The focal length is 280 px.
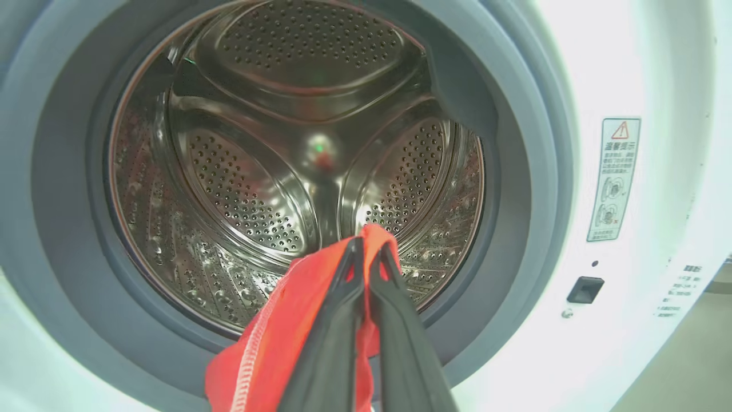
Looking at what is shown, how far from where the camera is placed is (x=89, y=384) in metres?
0.168

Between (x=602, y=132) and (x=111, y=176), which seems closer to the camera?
(x=602, y=132)

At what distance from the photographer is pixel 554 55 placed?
0.405 feet

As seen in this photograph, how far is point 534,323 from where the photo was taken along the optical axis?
193mm

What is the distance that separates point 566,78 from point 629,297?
16.3 centimetres

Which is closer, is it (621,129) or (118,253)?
(621,129)

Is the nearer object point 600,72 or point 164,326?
point 600,72

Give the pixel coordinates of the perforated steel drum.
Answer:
(298, 115)

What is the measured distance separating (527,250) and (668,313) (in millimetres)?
114

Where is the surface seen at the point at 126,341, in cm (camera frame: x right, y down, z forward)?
(-16.7, 10.1, 18.5)

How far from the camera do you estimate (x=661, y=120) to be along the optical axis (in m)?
0.137

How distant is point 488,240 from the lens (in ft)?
0.713

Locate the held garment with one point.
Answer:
(269, 355)

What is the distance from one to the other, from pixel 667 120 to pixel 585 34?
70mm

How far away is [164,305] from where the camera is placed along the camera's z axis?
0.230m

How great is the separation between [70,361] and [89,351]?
12 mm

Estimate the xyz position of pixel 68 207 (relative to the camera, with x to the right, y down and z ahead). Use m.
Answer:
(-0.182, 0.006, 0.161)

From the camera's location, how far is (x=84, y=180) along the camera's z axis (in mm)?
168

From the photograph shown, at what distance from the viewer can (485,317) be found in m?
0.197
